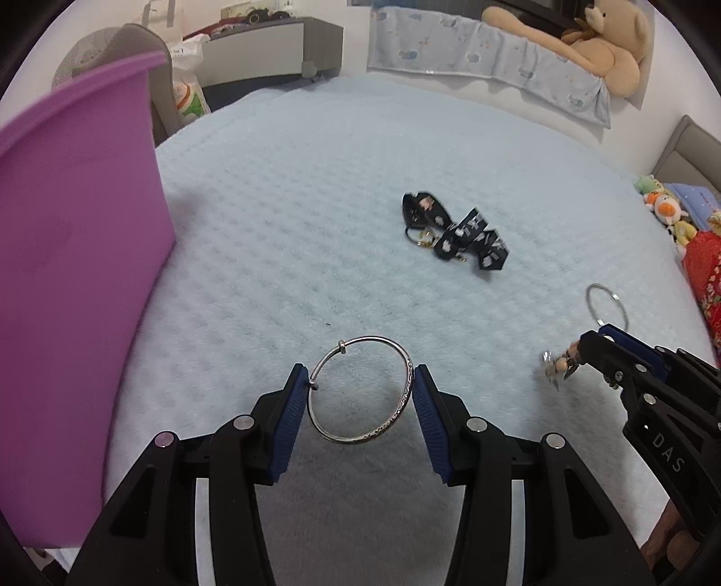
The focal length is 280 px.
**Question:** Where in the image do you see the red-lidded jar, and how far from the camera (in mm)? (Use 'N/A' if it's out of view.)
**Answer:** N/A

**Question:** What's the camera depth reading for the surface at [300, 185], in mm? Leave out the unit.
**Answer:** 288

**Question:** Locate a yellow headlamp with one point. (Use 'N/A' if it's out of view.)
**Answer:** N/A

